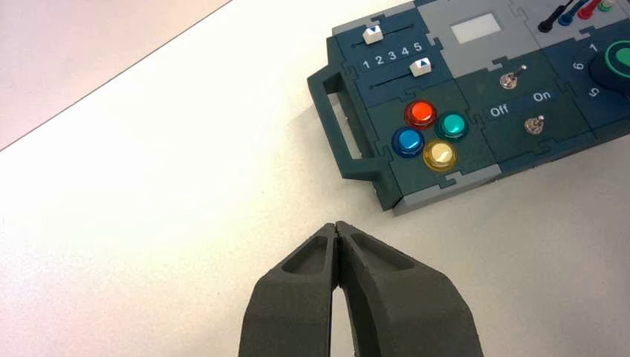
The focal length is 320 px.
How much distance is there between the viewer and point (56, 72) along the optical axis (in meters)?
0.45

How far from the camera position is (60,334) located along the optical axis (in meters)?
0.38

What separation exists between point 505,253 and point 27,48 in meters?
0.69

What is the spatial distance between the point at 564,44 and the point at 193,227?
468 mm

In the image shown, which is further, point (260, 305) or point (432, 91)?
point (432, 91)

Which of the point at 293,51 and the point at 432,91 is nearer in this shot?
the point at 432,91

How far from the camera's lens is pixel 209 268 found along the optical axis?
0.39 metres

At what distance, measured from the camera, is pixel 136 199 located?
419 millimetres

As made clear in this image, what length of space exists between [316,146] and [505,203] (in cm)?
24.2

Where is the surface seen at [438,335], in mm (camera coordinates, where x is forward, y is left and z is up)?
(69, -27, -33)

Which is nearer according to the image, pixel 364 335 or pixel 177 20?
pixel 364 335

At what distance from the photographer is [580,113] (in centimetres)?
31.8

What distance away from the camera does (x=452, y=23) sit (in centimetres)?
35.4

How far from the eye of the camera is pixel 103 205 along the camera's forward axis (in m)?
0.42

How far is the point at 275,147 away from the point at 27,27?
40.4cm

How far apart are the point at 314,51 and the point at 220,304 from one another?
1.172 ft

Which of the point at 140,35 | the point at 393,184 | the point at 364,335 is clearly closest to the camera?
the point at 364,335

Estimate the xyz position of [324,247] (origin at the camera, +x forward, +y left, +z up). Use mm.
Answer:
(108, -3, -22)

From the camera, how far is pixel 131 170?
43.0cm

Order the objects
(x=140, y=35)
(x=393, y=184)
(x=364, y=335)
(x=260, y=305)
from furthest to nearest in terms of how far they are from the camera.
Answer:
1. (x=140, y=35)
2. (x=393, y=184)
3. (x=364, y=335)
4. (x=260, y=305)

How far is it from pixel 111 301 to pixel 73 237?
99mm

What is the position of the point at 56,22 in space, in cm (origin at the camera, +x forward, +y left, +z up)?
(46.1, 37.3, 22.9)

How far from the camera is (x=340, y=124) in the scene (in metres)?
0.43
